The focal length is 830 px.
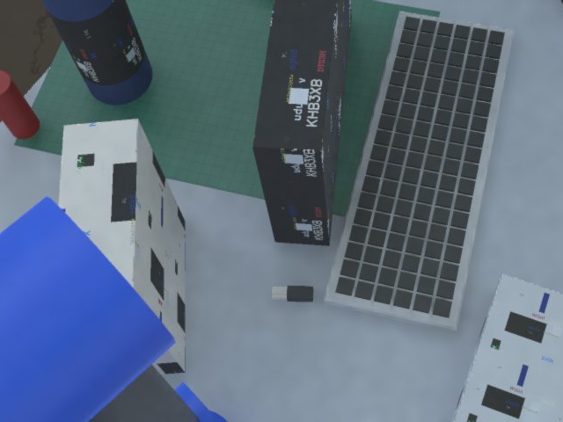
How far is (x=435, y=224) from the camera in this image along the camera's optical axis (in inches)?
32.60

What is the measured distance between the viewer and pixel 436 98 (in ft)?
2.924

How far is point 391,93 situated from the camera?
35.34 inches

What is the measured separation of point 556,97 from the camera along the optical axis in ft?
2.950

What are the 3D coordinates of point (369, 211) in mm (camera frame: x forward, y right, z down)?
(840, 89, 0)

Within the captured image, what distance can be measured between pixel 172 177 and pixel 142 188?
0.214 meters

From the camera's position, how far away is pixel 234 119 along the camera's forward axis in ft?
3.022

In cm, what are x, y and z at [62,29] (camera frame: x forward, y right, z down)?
(82.7, -21.7, -18.0)

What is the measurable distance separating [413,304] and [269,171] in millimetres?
204

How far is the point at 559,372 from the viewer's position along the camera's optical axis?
71.8cm

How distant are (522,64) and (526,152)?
112 mm

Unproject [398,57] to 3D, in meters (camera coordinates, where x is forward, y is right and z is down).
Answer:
(0.917, 0.129, -0.170)

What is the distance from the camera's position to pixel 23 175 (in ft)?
3.002

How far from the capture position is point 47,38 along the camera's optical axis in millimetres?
1395

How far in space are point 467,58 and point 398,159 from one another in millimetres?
147

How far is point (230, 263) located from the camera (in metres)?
0.849

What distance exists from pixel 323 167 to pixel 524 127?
297 millimetres

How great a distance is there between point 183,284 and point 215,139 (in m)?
0.173
